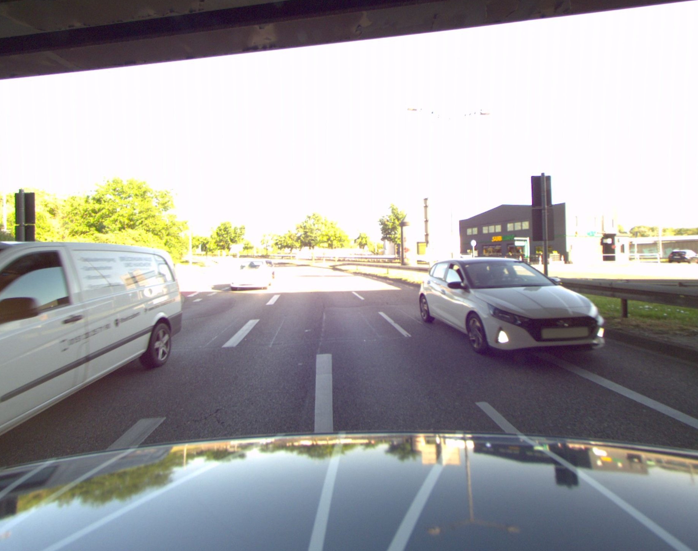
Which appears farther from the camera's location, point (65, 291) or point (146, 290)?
point (146, 290)

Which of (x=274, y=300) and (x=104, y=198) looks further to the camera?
(x=104, y=198)

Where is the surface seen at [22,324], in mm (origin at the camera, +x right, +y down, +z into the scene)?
(-2681, 396, 2758)

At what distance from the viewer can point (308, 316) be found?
10059 millimetres

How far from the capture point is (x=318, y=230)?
63.8 meters

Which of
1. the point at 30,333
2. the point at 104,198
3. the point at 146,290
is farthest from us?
the point at 104,198

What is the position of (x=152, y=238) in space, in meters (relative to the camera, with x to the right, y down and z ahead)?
(-26.44, -4.90, 44.61)

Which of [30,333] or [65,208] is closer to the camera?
[30,333]

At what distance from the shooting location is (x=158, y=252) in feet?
148

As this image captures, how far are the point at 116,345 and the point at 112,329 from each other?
0.22 meters

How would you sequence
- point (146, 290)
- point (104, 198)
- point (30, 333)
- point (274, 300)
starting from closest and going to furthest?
1. point (30, 333)
2. point (146, 290)
3. point (274, 300)
4. point (104, 198)

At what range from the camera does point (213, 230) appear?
6472 cm

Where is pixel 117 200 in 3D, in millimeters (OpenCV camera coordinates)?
(-38859, -12427, 55577)

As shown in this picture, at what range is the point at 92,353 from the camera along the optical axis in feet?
12.5

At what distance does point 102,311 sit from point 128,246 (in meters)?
44.5

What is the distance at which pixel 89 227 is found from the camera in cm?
5217

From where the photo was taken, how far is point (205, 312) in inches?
469

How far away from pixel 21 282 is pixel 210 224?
66736mm

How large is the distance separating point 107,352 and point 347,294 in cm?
1148

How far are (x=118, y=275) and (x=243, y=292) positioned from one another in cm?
1399

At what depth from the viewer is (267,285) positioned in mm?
18317

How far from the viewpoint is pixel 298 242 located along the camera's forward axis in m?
71.7

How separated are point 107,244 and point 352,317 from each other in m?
42.5
